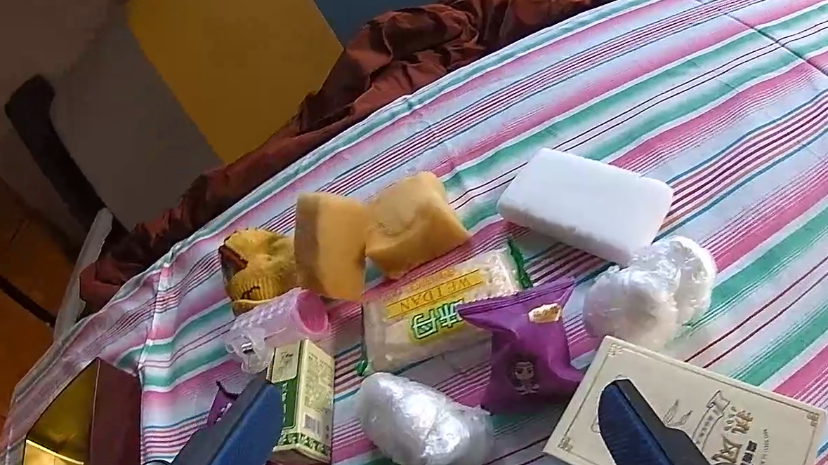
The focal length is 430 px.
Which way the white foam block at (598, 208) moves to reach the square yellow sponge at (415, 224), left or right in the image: left.
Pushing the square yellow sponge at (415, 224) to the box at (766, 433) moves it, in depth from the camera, closer
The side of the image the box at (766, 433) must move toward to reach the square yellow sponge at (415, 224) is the left.
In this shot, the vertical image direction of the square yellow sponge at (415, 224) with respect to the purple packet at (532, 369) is up.
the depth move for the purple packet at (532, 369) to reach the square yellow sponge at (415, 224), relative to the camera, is farther
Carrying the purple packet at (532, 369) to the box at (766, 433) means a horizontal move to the right in the frame.
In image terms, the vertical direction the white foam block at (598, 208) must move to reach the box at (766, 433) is down.
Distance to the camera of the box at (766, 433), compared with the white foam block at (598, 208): closer.
